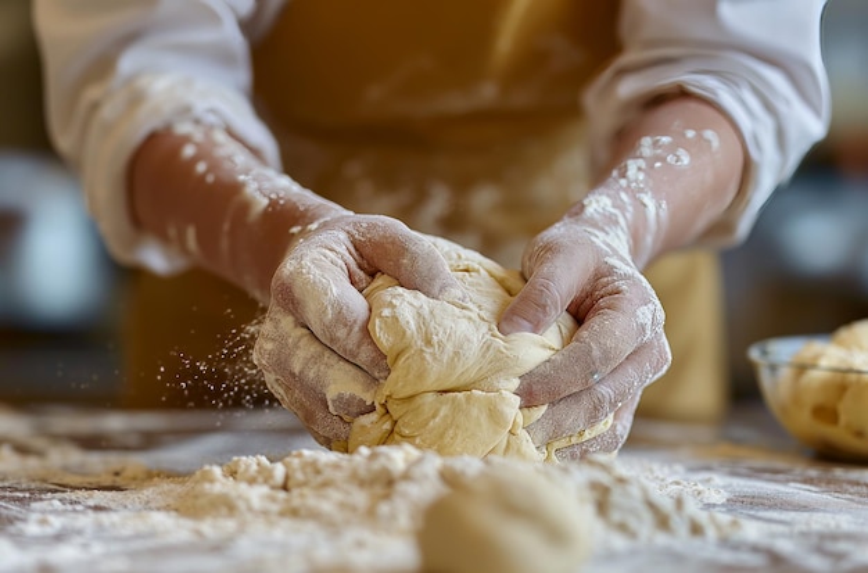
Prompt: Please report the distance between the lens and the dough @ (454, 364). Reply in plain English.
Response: Maybe 85.3 cm.

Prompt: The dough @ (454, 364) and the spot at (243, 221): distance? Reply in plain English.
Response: My estimate is 23.3 cm.

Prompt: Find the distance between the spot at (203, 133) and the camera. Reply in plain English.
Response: Roughly 111.3 cm from the viewpoint.

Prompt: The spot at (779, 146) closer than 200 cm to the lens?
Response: Yes.

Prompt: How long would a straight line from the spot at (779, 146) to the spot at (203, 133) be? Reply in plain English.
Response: Close to 41.7 cm.

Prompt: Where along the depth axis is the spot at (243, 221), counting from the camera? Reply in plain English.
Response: That's 102.2 cm.

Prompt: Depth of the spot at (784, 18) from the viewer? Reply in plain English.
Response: 112.1 cm.

